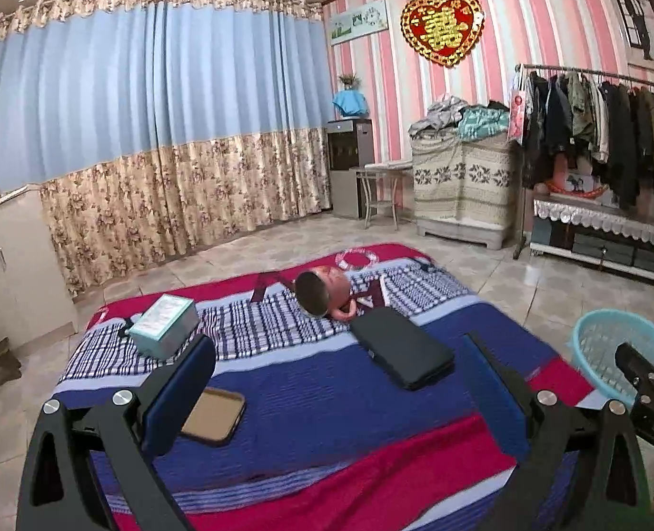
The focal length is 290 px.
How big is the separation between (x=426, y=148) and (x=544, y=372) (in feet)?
6.694

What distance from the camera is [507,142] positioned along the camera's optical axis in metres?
1.550

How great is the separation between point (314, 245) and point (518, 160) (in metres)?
1.684

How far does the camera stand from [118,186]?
69.91 inches

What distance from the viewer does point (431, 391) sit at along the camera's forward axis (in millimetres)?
303

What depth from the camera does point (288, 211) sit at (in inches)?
116.30

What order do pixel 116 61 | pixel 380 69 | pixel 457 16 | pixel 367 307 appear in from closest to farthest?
1. pixel 367 307
2. pixel 116 61
3. pixel 457 16
4. pixel 380 69

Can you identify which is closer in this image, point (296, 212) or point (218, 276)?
point (218, 276)

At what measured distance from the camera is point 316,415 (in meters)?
0.292

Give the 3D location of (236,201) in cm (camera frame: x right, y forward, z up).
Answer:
(-83.2, 257.8, 58.8)

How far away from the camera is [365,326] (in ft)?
1.349

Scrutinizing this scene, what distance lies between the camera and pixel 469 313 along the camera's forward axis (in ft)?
1.367

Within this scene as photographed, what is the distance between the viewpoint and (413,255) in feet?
2.054

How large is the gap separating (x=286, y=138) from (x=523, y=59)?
2318mm

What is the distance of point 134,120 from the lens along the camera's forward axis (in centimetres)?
171.2

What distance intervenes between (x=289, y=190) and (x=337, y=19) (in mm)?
2117

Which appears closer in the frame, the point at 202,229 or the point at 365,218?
the point at 202,229

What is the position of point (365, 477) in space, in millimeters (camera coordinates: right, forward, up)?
(33, 211, -190)

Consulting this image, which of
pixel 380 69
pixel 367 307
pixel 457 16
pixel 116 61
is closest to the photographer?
pixel 367 307

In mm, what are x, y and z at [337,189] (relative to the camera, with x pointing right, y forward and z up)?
(110, 2996, 794)

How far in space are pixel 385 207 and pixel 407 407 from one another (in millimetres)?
2712

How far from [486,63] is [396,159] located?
1327mm
